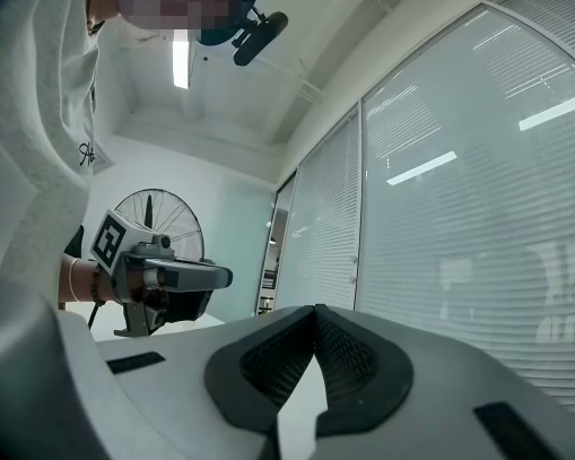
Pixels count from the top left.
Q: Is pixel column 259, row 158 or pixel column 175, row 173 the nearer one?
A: pixel column 175, row 173
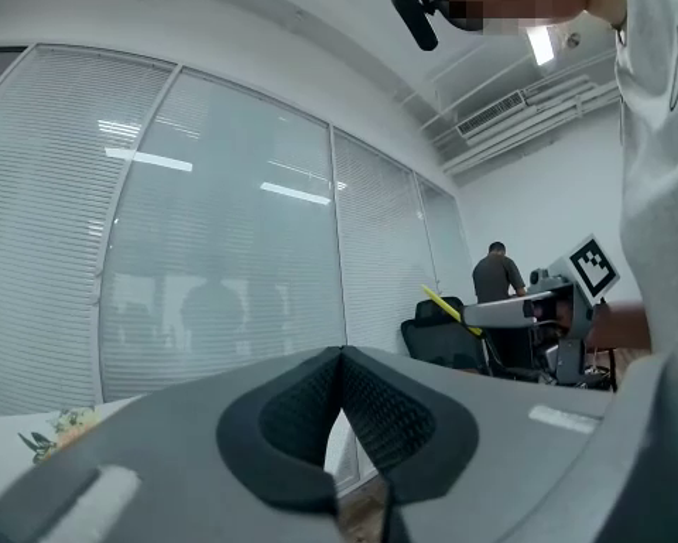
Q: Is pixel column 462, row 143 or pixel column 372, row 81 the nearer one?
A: pixel column 372, row 81
